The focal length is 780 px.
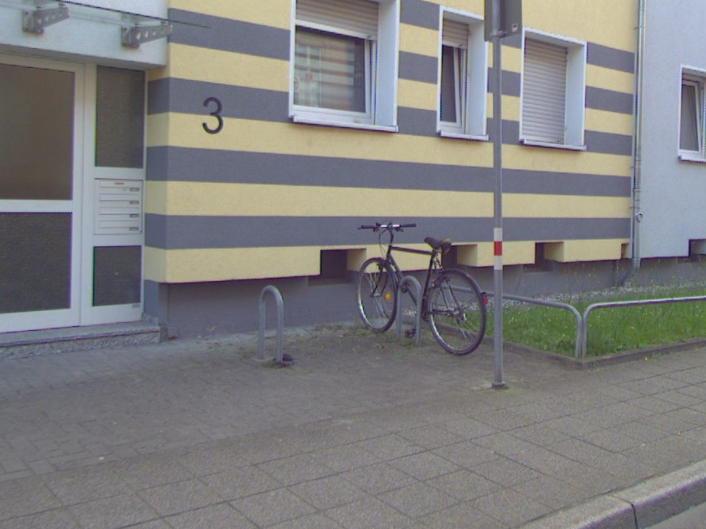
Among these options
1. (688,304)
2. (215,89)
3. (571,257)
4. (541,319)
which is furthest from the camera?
(571,257)

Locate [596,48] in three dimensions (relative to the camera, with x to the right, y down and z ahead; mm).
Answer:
(3197, -2726, 9936)

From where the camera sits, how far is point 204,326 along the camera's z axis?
280 inches

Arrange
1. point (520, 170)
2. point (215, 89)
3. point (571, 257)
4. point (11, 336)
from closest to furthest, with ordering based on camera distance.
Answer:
point (11, 336) → point (215, 89) → point (520, 170) → point (571, 257)

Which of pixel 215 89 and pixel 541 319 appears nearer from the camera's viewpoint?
pixel 215 89

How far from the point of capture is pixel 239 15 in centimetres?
687

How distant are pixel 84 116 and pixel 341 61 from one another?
272cm

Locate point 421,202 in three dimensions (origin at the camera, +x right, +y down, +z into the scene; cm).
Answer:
(74, -64, 834)

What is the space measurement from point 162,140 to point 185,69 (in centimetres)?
61

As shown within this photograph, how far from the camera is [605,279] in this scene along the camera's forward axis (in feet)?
35.0

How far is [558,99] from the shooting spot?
9974 millimetres

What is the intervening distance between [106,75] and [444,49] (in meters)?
4.01

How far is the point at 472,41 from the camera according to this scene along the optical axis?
8.91 meters

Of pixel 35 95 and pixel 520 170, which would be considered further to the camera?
pixel 520 170

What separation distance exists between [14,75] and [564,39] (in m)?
6.40

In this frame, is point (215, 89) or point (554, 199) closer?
point (215, 89)

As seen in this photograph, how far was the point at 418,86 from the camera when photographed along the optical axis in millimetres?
8164

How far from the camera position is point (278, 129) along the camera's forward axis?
724 centimetres

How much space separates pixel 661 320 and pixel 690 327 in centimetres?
29

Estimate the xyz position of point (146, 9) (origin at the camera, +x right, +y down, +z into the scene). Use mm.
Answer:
(-1680, -2011, 6424)

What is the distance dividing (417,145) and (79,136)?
11.1 feet

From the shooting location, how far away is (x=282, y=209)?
7323mm

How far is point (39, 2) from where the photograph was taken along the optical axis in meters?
5.83
